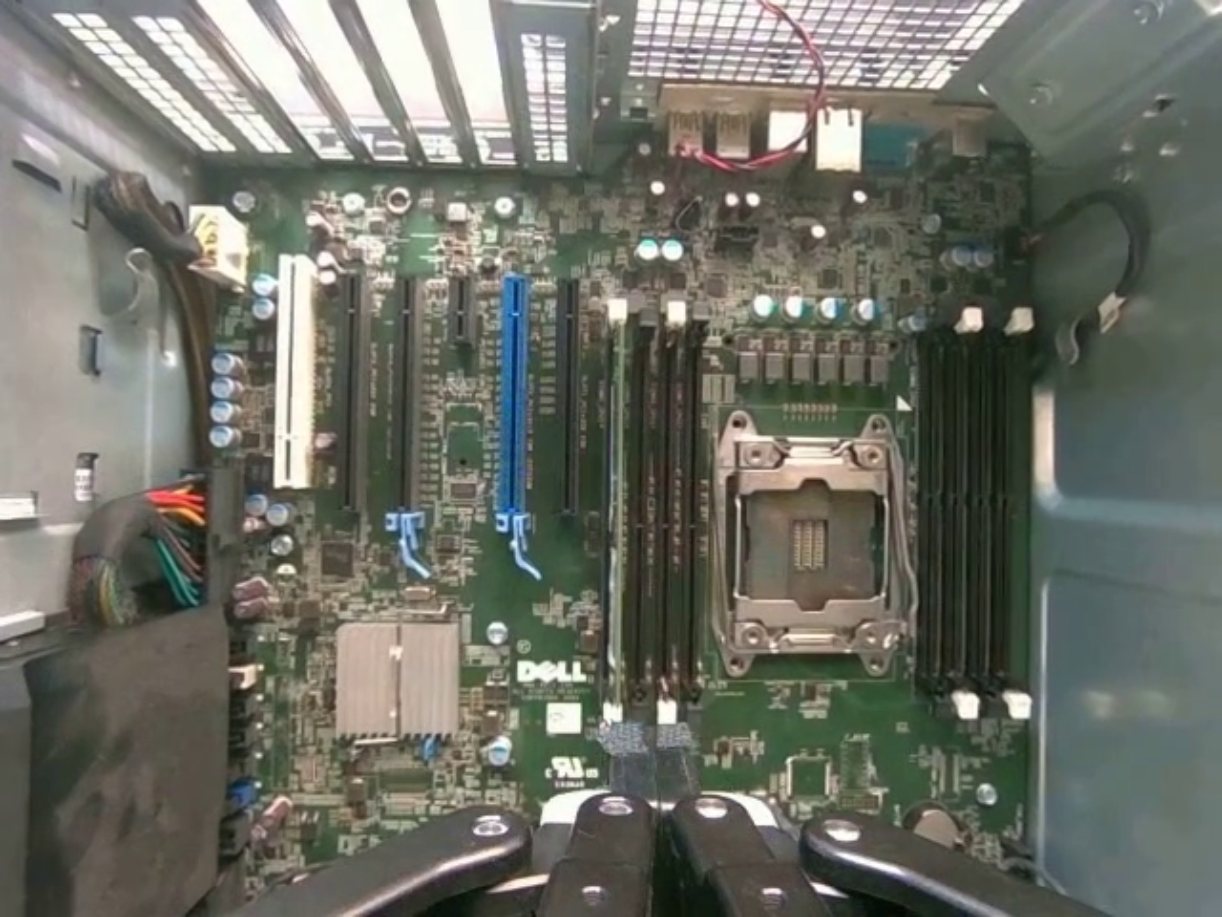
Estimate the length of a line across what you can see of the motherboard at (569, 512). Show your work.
True size ≈ 26.8 cm
Edges: (248, 521), (937, 503)
Apparent size = √((937 − 248)² + (521 − 503)²) = 689 px
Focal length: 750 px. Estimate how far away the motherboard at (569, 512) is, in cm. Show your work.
Depth = focal length × true size ÷ apparent size = 750 × 26.8 ÷ 689 = 29.2 cm
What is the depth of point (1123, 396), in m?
0.260
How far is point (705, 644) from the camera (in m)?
0.297
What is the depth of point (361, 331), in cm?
28.6
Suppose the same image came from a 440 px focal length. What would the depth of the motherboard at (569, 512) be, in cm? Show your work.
Depth = focal length × true size ÷ apparent size = 440 × 26.8 ÷ 689 = 17.1 cm
